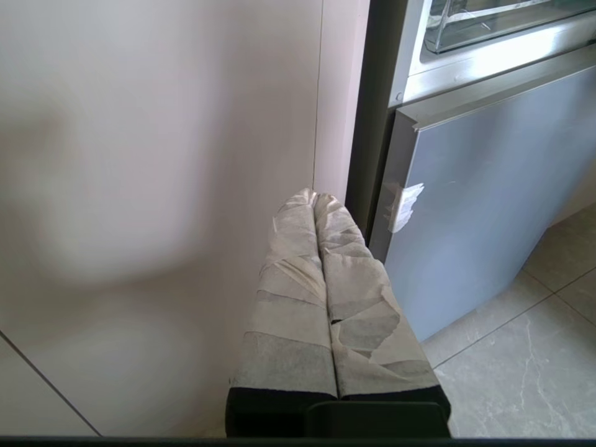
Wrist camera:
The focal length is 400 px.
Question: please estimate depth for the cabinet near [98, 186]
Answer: 43.6 cm or so.

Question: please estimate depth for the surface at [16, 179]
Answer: 38.6 cm or so.

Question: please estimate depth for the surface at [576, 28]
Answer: 70.7 cm or so.

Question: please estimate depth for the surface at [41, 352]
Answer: 54.3 cm or so.

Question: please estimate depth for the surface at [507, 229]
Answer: 93.3 cm or so.

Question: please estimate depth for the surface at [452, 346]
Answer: 116.7 cm or so.

